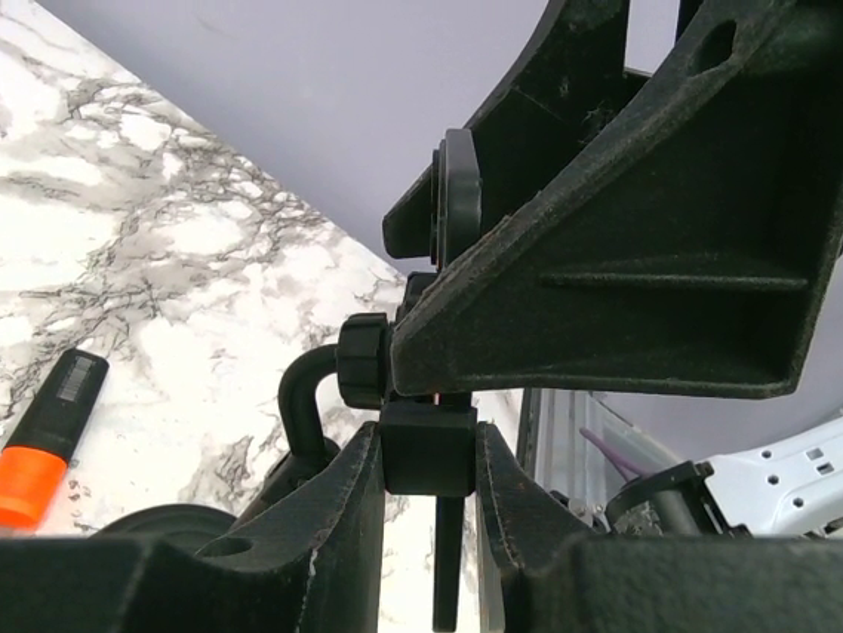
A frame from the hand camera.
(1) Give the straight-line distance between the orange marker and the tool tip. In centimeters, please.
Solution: 22.6 cm from the fingertips.
